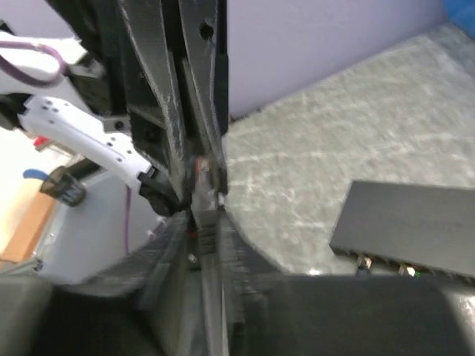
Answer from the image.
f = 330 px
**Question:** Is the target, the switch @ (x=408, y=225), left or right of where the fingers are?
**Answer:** right

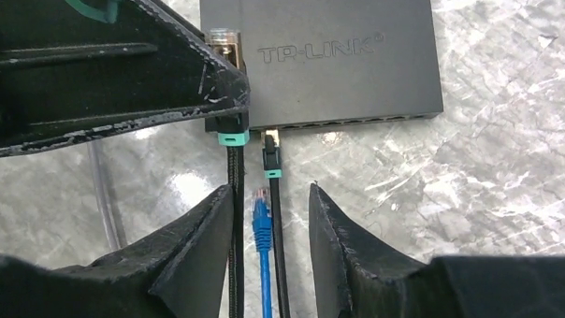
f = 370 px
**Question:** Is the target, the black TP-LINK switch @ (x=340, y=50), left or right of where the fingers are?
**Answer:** right

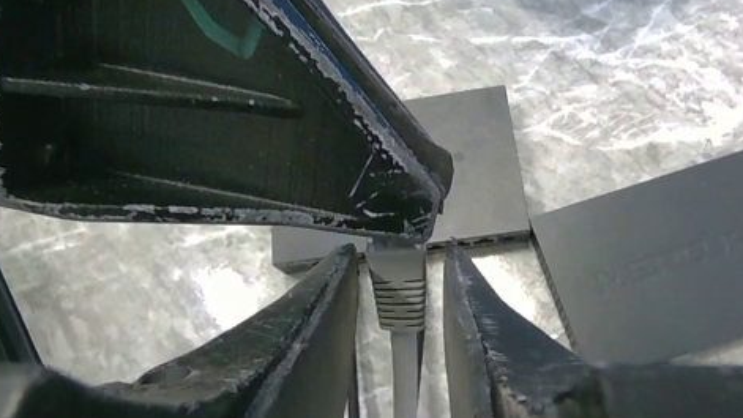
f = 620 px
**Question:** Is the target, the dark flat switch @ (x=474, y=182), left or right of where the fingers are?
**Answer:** right

